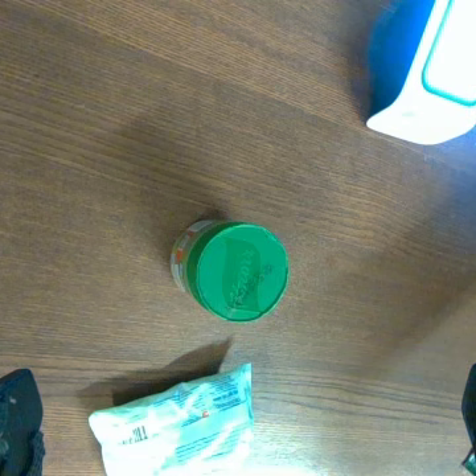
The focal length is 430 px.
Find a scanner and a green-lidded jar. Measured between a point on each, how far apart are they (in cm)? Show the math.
Scanner: at (442, 66), depth ≈ 35.1 cm
Green-lidded jar: at (237, 270), depth ≈ 28.0 cm
Offset across the image ≈ 23.1 cm
Depth offset = 35.1 − 28.0 = 7.1 cm
Straight-line distance = √(offset across the image² + depth offset²) = √(23.1² + 7.1²) = 24.2 cm
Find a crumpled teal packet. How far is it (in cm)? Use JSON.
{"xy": [177, 419], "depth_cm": 32.8}
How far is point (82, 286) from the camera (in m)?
0.321
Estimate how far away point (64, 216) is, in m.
0.313
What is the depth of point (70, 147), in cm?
31.1
